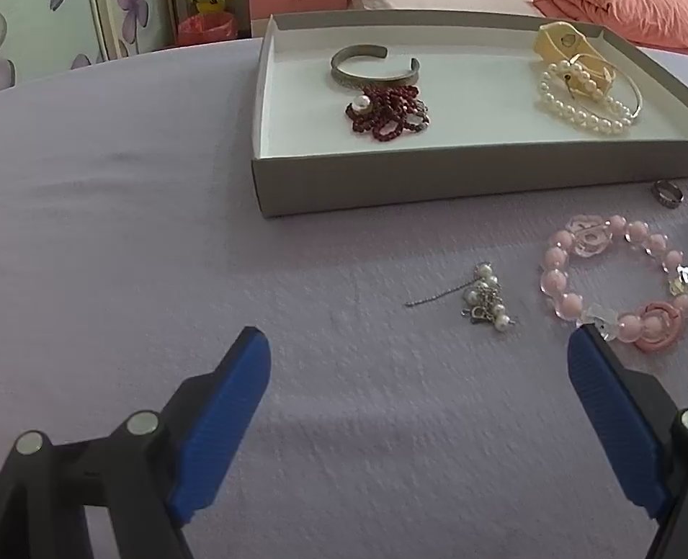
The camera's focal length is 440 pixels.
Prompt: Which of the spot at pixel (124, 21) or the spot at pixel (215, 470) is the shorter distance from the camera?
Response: spot at pixel (215, 470)

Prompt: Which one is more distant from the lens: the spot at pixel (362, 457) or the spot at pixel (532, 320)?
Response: spot at pixel (532, 320)

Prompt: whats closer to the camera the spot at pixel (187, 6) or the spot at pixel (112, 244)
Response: spot at pixel (112, 244)

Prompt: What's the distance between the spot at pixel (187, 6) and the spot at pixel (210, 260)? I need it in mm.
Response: 2118

